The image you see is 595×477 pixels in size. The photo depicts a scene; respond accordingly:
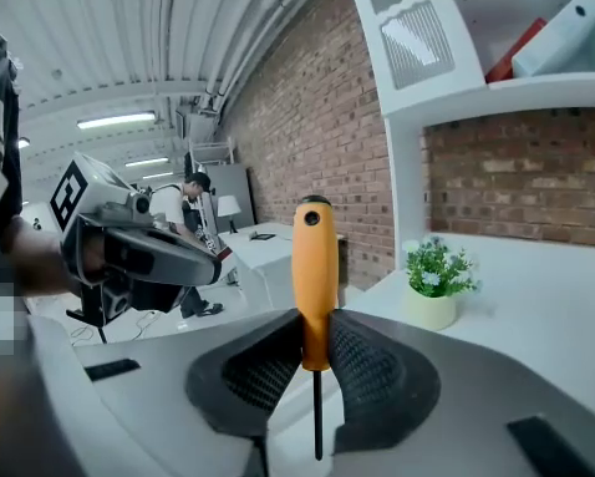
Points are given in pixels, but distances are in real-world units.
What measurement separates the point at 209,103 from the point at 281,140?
1830 mm

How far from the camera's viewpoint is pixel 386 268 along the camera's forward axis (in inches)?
38.74

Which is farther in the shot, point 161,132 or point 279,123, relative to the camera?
point 161,132

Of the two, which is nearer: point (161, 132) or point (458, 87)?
point (458, 87)

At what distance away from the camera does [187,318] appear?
1801 mm

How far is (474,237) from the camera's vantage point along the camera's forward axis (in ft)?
1.714

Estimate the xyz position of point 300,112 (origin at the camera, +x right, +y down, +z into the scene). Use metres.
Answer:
(0.007, -0.936, 1.224)

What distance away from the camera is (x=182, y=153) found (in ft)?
14.337

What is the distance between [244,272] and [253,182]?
48.64 inches

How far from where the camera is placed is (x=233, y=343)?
0.226 ft

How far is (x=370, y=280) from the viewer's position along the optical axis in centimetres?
111.4

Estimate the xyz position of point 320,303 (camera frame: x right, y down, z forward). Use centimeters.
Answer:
(1.3, 3.8, 10.7)

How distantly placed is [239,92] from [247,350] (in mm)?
2975

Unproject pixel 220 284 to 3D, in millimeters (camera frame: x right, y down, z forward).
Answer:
(-1023, 621, 2440)

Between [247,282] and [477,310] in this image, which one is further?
[247,282]

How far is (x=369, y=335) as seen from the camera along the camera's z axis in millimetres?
75

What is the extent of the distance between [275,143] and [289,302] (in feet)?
4.537

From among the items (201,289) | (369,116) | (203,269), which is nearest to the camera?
(203,269)

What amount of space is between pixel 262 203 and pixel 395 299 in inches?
79.15

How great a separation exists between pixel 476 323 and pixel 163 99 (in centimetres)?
403.8

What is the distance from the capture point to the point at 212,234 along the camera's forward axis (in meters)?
2.326

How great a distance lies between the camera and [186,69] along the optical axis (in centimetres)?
175.2

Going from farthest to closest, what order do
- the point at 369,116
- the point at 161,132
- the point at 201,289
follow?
the point at 161,132
the point at 201,289
the point at 369,116
